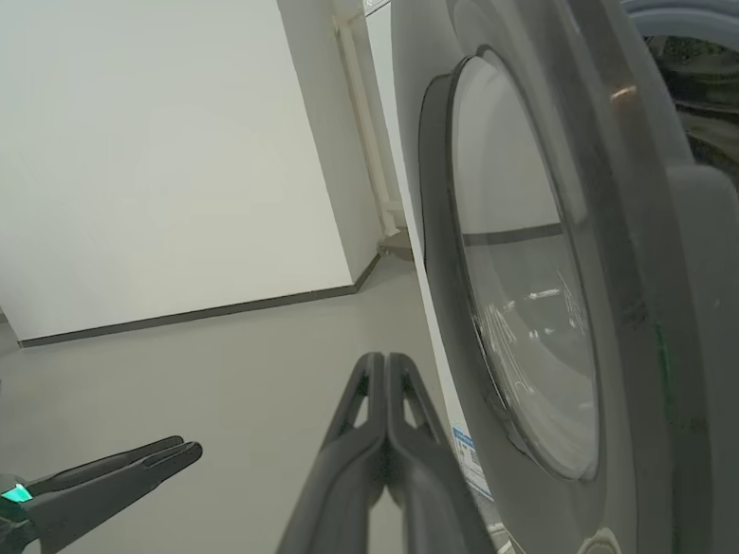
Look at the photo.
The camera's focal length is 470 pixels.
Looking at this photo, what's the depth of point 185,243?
1.73 m
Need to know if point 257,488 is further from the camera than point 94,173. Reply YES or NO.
NO
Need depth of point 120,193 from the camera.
1.71 m
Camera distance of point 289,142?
1.55 m
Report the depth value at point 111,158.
1.66 m
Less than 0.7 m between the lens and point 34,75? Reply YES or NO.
NO
